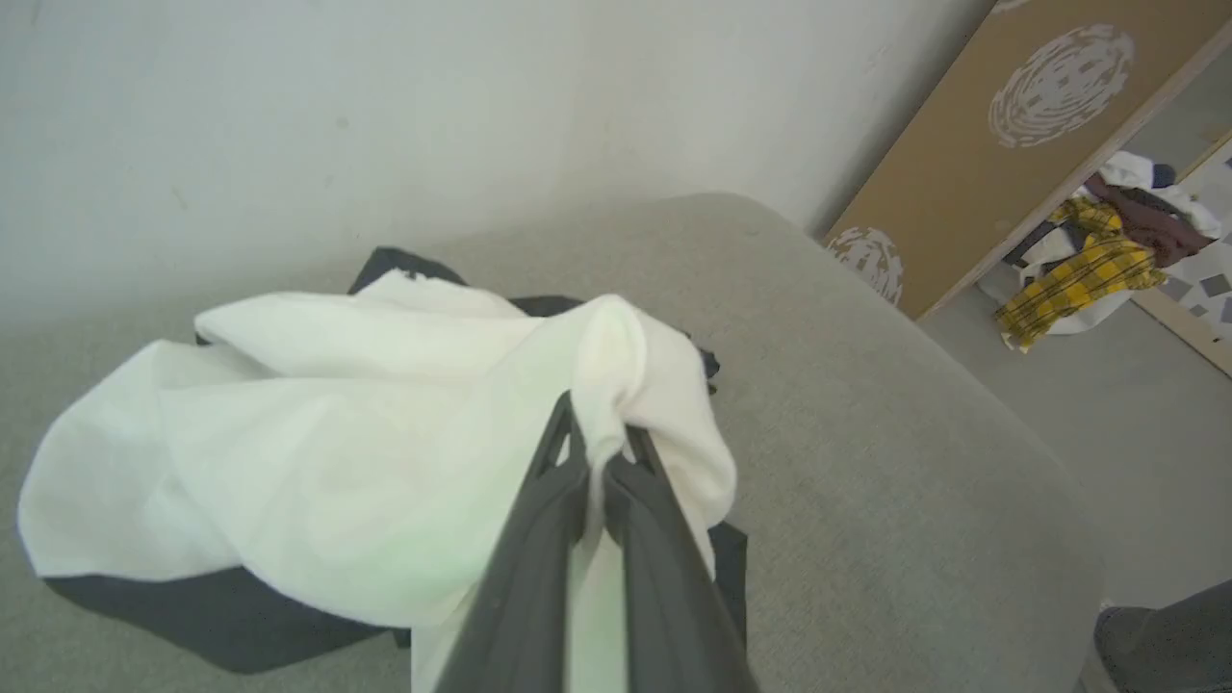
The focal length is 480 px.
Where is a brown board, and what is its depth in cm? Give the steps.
Position in the image: (1011, 143)
Endpoints: (960, 56), (1075, 169)
Size in pixels = sqrt((1075 - 960)^2 + (169 - 56)^2) = 161 px
Actual size: about 24.6 cm
Distance = focal length * actual size / size in pixels = 480 * 24.6 / 161 = 73.3 cm
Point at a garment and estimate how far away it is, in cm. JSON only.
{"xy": [338, 453], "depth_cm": 17.1}
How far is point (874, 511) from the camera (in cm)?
29.8
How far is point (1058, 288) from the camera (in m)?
1.093
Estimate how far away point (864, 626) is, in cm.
25.1
